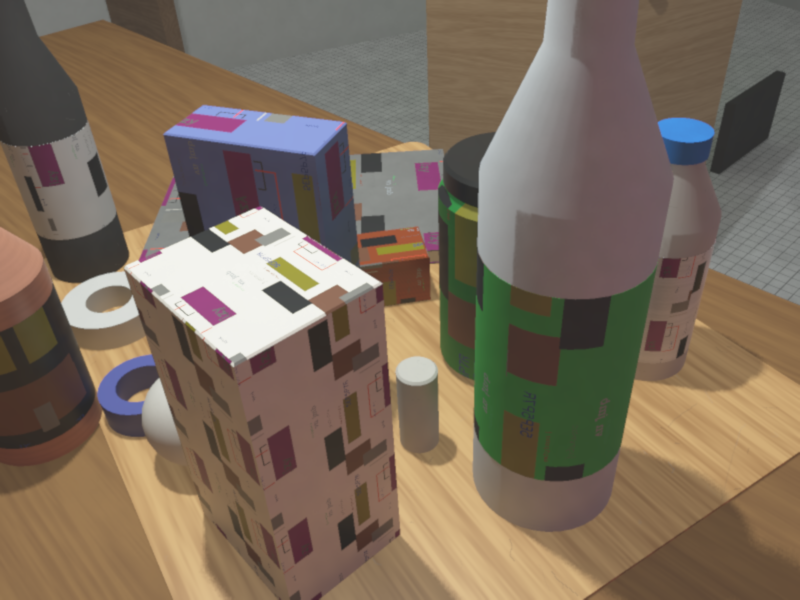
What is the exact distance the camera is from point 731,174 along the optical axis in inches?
84.99

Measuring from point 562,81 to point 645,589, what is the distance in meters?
0.243

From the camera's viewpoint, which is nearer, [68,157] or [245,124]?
[245,124]

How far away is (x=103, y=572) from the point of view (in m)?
0.379

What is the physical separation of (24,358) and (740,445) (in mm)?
394

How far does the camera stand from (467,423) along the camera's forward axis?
446 millimetres

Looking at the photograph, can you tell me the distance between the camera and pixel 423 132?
2.470 meters

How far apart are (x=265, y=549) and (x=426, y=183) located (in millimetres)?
392

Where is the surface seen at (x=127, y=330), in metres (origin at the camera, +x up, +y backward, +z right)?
(-0.021, -0.512, -0.186)

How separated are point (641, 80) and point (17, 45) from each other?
0.406m

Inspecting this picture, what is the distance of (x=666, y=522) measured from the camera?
38.6 cm

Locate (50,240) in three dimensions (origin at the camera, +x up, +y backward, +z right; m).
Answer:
(0.044, -0.557, -0.259)

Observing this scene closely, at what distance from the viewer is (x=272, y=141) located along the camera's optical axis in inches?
14.40

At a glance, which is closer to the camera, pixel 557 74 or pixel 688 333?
pixel 557 74

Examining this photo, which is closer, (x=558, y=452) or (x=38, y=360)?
(x=558, y=452)

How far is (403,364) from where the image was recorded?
40.7 centimetres

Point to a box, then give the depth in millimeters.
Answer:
[277, 396], 276 millimeters

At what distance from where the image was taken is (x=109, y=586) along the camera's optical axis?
0.373m
